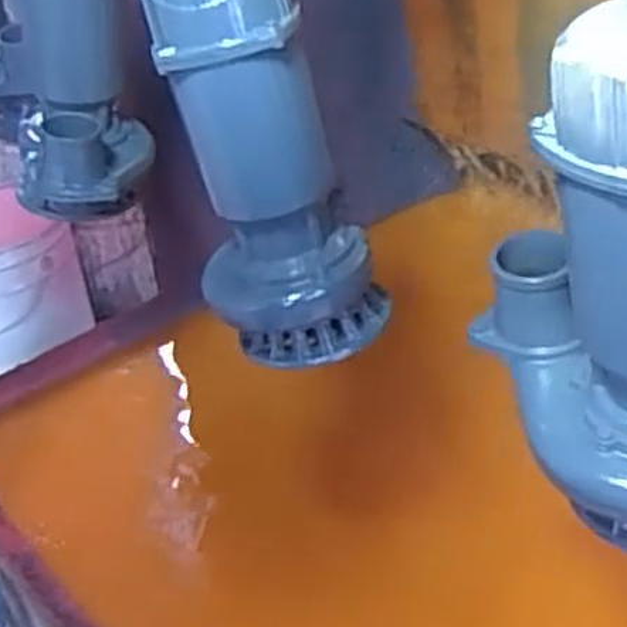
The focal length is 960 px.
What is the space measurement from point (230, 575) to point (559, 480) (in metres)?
0.91

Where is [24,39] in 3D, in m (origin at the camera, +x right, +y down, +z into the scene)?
(-0.431, -0.410, 1.410)

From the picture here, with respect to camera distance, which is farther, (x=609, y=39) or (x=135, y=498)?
(x=135, y=498)

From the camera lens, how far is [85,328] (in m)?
1.81

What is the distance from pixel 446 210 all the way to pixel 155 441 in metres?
0.78

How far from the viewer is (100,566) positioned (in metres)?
1.57

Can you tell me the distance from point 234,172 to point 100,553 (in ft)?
3.10

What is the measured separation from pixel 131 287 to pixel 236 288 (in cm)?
119.5

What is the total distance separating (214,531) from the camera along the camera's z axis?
1594mm

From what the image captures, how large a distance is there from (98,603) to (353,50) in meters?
1.15

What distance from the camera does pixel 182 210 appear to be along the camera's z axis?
5.243ft

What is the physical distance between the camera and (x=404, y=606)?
1.34 meters

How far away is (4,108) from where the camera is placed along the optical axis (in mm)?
1453

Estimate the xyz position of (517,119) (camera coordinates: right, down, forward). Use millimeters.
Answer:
(371, -354, 1732)

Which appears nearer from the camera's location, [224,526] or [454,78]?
[224,526]

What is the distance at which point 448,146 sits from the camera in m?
2.02

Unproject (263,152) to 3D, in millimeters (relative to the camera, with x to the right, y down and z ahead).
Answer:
(-45, -143, 843)

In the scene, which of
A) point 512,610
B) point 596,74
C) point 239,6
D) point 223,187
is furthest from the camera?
point 512,610

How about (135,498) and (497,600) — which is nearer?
(497,600)

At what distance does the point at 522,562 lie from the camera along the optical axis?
1.34 metres

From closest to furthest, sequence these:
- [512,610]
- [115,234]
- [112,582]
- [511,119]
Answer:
[512,610] → [112,582] → [511,119] → [115,234]

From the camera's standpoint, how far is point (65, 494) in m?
1.67

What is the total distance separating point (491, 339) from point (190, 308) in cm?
109.0
